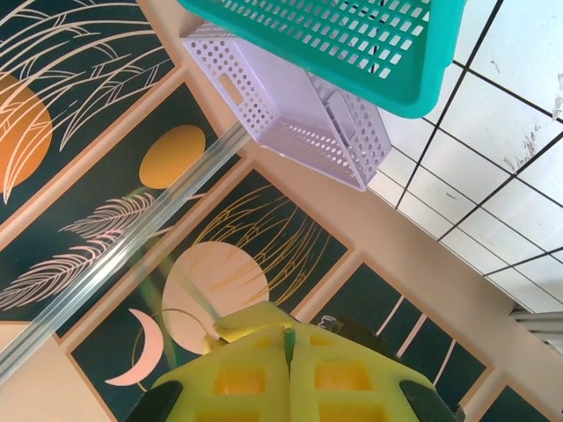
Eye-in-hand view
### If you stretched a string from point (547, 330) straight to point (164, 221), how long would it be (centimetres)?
~82.4 centimetres

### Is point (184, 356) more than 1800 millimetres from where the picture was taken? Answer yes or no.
no

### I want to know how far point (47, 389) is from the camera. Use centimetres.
~77.3 centimetres

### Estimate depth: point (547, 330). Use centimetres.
~61.2 centimetres

